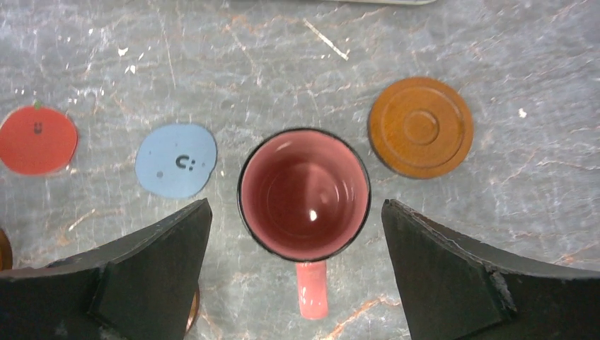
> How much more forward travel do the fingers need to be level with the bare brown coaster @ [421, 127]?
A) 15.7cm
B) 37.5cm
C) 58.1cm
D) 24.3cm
A)
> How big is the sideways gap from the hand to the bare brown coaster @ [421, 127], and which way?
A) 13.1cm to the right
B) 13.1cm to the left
A)
